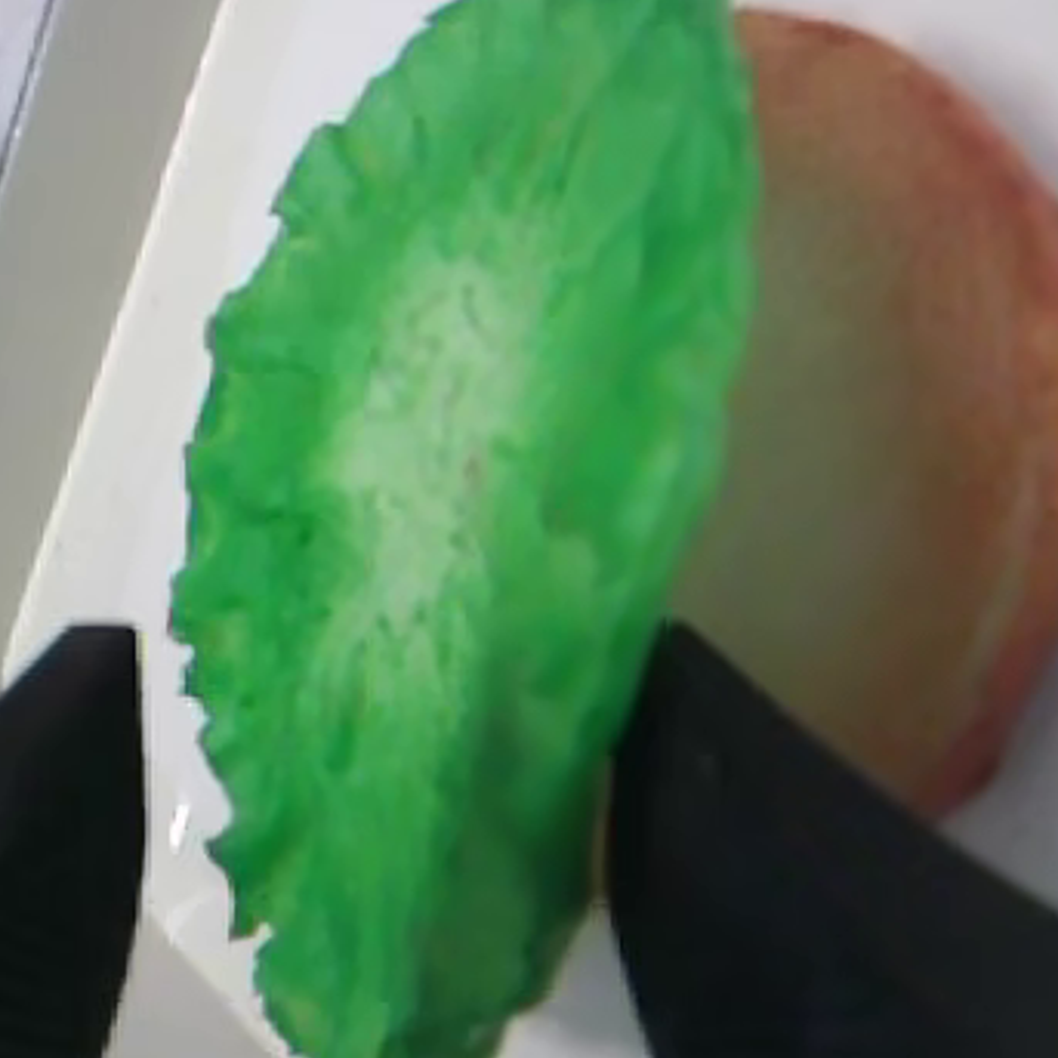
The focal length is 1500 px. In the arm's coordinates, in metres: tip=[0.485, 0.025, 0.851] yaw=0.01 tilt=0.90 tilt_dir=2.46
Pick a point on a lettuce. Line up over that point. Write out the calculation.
Lettuce: at (451, 491)
Spot straight below the gripper: (373, 720)
Error right in the image ≈ 0.007 m
Error up in the image ≈ 0.018 m
Image right, in the arm's axes = (cos(yaw), sin(yaw)) = (cos(0.01), sin(0.01)) = (1.000, 0.010)
Image up, in the arm's axes = (-sin(yaw), cos(yaw)) = (-0.010, 1.000)
Move = error right × image right + error up × image up = 0.007 × (1.000, 0.010) + 0.018 × (-0.010, 1.000) = (0.007, 0.018) m
Target = tip + move = (0.485, 0.025) + (0.007, 0.018) = (0.492, 0.043) m
Distance to move = √(0.007² + 0.018²) = 0.019 m
Lined up already (within 0.02 m)? 0.019 < 0.02, so yes
